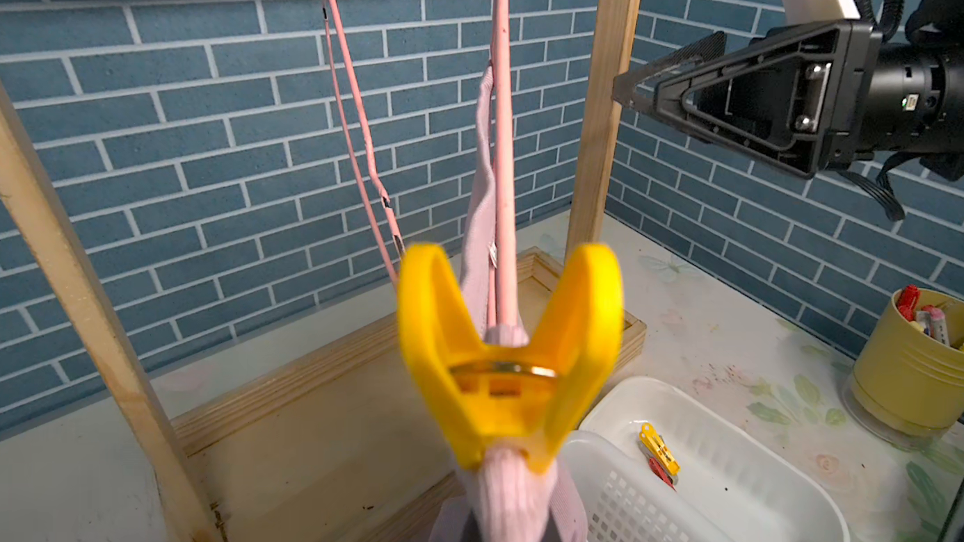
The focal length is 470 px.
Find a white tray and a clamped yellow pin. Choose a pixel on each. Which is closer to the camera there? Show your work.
White tray: pixel (753, 495), depth ≈ 51.5 cm
Clamped yellow pin: pixel (558, 379), depth ≈ 7.6 cm
Depths: 7.6 < 51.5
Closer to the camera: clamped yellow pin
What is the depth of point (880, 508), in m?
0.527
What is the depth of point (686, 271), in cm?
85.2
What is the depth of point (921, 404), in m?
0.556
